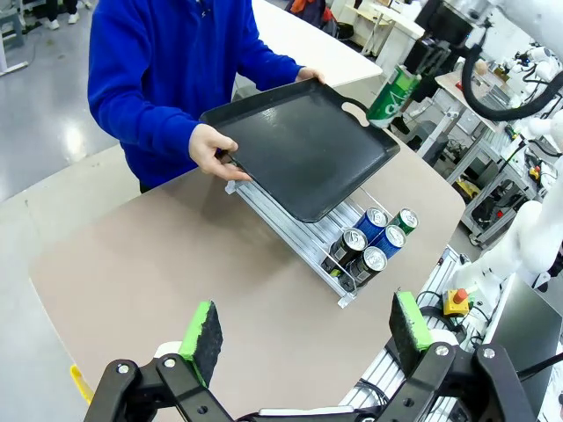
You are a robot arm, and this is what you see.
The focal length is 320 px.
Tell me how far into the scene the spot at pixel x=392, y=54 sits, measured from the camera.
(a) 97 cm (b) 180 cm (c) 334 cm (d) 52 cm
Answer:
c
please estimate depth for the spot at pixel x=296, y=398
(a) 51 cm (b) 28 cm
Answer:
a
How far off is the spot at pixel x=288, y=44 from whoever took this picture?
(a) 138 cm (b) 83 cm (c) 49 cm
Answer:
a
Estimate how far from the lens the spot at pixel x=100, y=153 is.
(a) 176 cm (b) 70 cm (c) 111 cm
Answer:
a
Which is farther away in this picture, the spot at pixel x=149, y=93 or the spot at pixel x=483, y=309?
(a) the spot at pixel x=483, y=309 (b) the spot at pixel x=149, y=93
Answer:
a
quick q: the spot at pixel x=40, y=122 under 400 cm from the cam?
(a) No (b) Yes
Answer:
b
Distance, the spot at pixel x=288, y=44 to the spot at pixel x=100, y=153?
(a) 195 cm (b) 130 cm
Answer:
b
I'd like to know the distance between the spot at pixel x=149, y=93 and the spot at pixel x=40, y=122.
(a) 186 cm (b) 22 cm (c) 91 cm (d) 45 cm
Answer:
a
